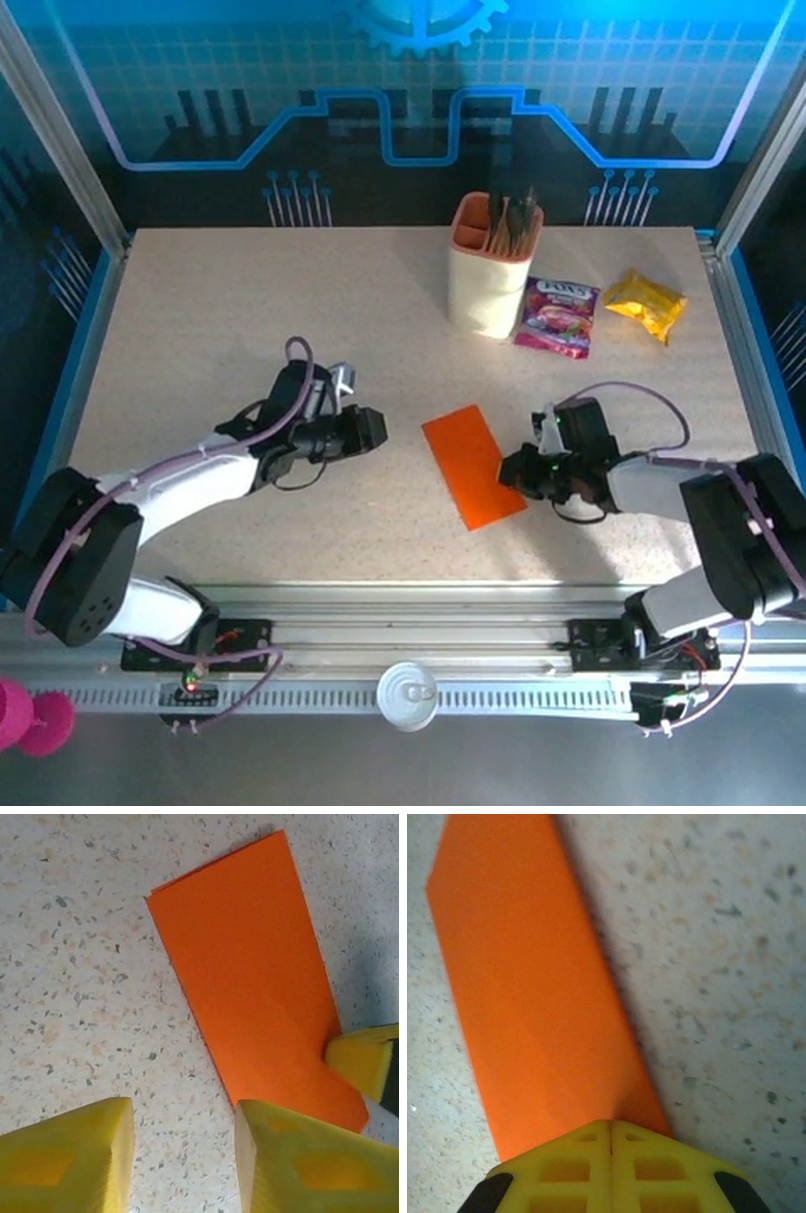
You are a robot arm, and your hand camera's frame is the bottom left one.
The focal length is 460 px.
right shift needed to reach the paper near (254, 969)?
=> Yes.
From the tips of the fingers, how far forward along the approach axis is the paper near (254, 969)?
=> 13.9 cm.
